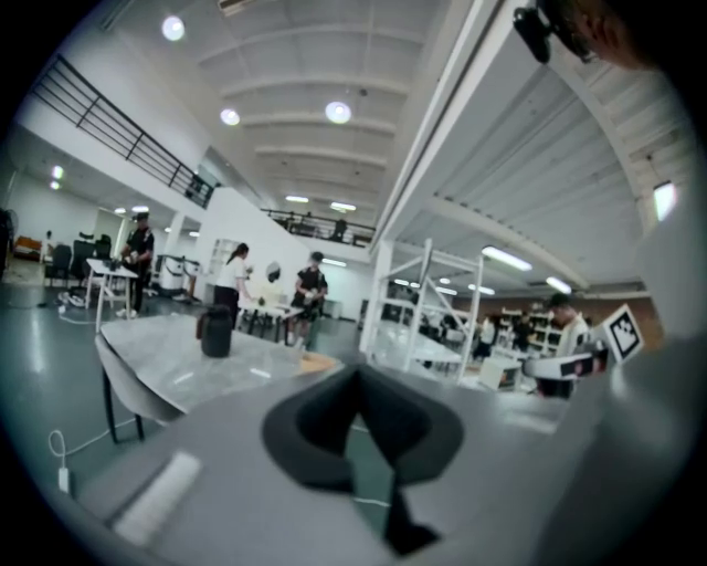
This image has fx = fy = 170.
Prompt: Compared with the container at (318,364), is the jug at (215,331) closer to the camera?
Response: yes

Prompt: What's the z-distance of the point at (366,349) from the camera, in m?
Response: It's 3.189 meters away.

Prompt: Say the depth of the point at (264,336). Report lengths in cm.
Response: Around 284.1 centimeters.

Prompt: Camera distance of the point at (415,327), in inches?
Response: Around 49.6 inches.

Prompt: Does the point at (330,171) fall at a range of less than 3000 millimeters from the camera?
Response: no

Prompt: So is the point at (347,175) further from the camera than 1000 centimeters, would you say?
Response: no

